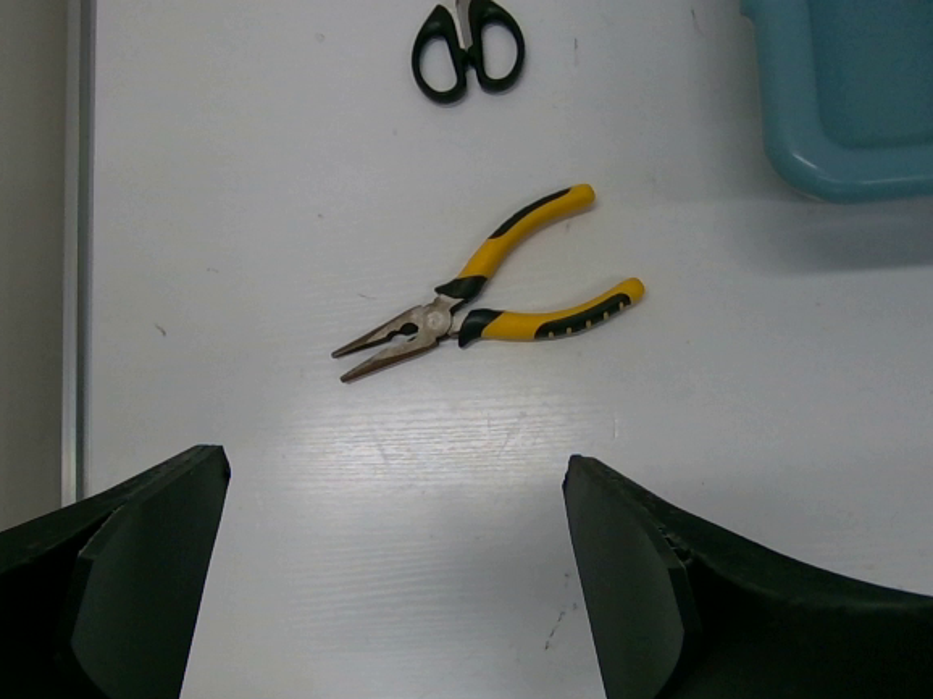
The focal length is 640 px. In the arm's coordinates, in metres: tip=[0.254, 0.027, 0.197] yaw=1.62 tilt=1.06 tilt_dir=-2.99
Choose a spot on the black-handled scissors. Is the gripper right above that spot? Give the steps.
Black-handled scissors: at (472, 49)
Where the gripper would land: (471, 486)
Error right in the picture ≈ 0.005 m
Error up in the picture ≈ 0.244 m
Picture right, in the arm's axes = (cos(yaw), sin(yaw)) = (cos(1.62), sin(1.62)) = (-0.049, 0.999)
Picture up, in the arm's axes = (-sin(yaw), cos(yaw)) = (-0.999, -0.049)
Move = error right · picture right + error up · picture up = 0.005 · (-0.049, 0.999) + 0.244 · (-0.999, -0.049) = (-0.244, -0.007) m
Target = tip + move = (0.254, 0.027) + (-0.244, -0.007) = (0.010, 0.020) m
Length of the move = √((-0.244)² + (-0.007)²) = 0.244 m
Lined up (within 0.02 m)? 0.244 ≥ 0.02, so no
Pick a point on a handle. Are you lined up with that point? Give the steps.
Handle: at (486, 323)
Where the gripper would land: (471, 486)
Error right in the picture ≈ 0.010 m
Error up in the picture ≈ 0.083 m
Picture right, in the arm's axes = (cos(yaw), sin(yaw)) = (cos(1.62), sin(1.62)) = (-0.049, 0.999)
Picture up, in the arm's axes = (-sin(yaw), cos(yaw)) = (-0.999, -0.049)
Move = error right · picture right + error up · picture up = 0.010 · (-0.049, 0.999) + 0.083 · (-0.999, -0.049) = (-0.083, 0.006) m
Target = tip + move = (0.254, 0.027) + (-0.083, 0.006) = (0.171, 0.033) m
Length of the move = √((-0.083)² + 0.006²) = 0.083 m
Lined up (within 0.02 m)? 0.083 ≥ 0.02, so no
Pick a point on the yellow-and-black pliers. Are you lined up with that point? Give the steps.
Yellow-and-black pliers: at (425, 323)
Where the gripper would land: (471, 486)
Error right in the picture ≈ -0.023 m
Error up in the picture ≈ 0.085 m
Picture right, in the arm's axes = (cos(yaw), sin(yaw)) = (cos(1.62), sin(1.62)) = (-0.049, 0.999)
Picture up, in the arm's axes = (-sin(yaw), cos(yaw)) = (-0.999, -0.049)
Move = error right · picture right + error up · picture up = -0.023 · (-0.049, 0.999) + 0.085 · (-0.999, -0.049) = (-0.084, -0.027) m
Target = tip + move = (0.254, 0.027) + (-0.084, -0.027) = (0.170, 0.000) m
Length of the move = √((-0.084)² + (-0.027)²) = 0.088 m
Lined up (within 0.02 m)? 0.088 ≥ 0.02, so no
